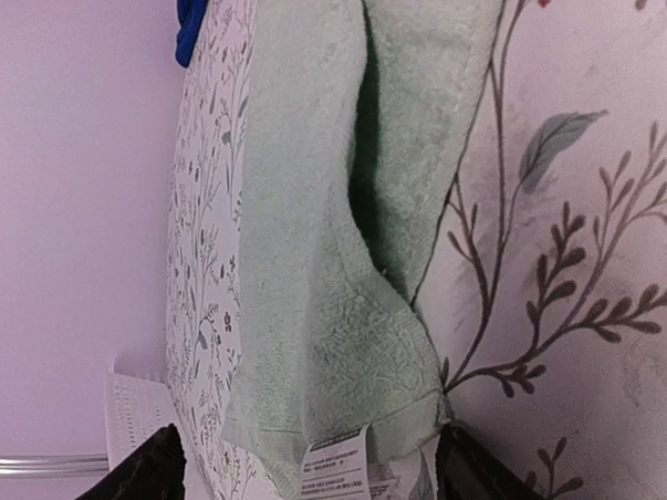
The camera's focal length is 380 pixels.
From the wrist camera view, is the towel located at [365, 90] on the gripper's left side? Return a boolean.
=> False
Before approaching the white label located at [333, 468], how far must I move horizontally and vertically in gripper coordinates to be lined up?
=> 8 mm to the right; 30 mm down
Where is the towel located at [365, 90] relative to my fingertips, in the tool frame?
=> 20 mm to the right; 88 mm up; 80 mm forward
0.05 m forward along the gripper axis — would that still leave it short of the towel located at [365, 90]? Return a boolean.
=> True
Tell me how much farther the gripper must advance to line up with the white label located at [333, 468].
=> 13 mm
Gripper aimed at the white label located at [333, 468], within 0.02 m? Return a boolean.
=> False
